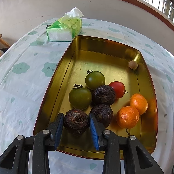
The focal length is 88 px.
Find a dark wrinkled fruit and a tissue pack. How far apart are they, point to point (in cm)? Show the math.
Dark wrinkled fruit: pixel (76, 121), depth ≈ 10.2 cm
Tissue pack: pixel (64, 28), depth ≈ 21.5 cm
Gap in the image plane ≈ 23.7 cm
Depth gap = 21.5 - 10.2 = 11.3 cm
Distance = √(gap in the image plane² + depth gap²) = √(23.7² + 11.3²) = 26.3 cm
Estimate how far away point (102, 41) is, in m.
0.186
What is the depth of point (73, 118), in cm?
10.4
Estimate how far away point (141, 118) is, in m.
0.135
